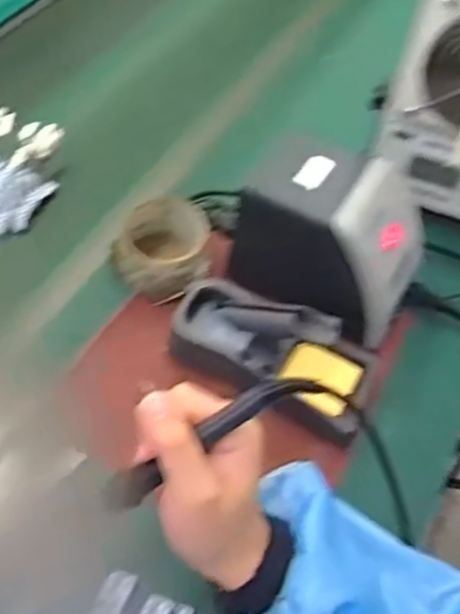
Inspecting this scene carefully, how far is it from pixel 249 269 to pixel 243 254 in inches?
0.67

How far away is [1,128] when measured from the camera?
699mm

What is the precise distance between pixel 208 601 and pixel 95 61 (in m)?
0.763

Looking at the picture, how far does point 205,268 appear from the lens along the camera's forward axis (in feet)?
2.093

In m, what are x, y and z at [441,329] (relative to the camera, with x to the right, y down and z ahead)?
(0.186, 0.016, 0.627)

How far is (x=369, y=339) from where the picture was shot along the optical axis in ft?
2.007

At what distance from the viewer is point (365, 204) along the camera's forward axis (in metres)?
0.554

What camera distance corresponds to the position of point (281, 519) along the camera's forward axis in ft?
1.463

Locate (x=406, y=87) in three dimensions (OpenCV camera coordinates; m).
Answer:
(0.163, -0.209, 0.625)

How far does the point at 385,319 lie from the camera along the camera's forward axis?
0.606 metres

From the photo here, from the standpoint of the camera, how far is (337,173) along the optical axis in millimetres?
567

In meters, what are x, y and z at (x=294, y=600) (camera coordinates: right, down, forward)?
(0.036, 0.179, 0.434)

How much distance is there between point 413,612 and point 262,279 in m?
0.299

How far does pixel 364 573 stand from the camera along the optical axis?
0.431 meters

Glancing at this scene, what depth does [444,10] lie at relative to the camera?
0.571 metres
